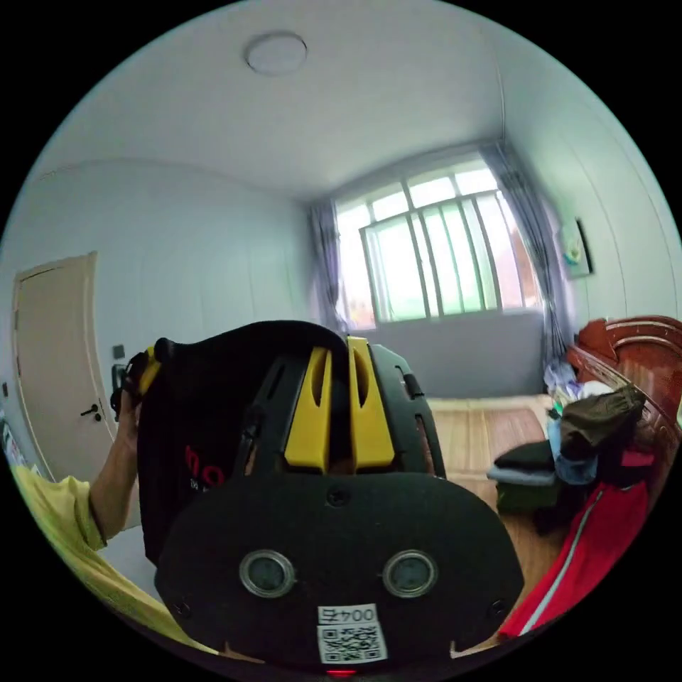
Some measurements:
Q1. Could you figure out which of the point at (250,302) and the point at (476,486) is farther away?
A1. point at (250,302)

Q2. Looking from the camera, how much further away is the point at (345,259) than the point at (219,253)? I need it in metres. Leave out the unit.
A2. 1.13

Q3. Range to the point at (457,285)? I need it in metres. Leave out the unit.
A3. 2.10

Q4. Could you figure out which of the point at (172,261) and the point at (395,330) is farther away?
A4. point at (395,330)

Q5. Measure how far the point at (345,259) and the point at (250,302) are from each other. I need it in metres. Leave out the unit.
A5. 1.62

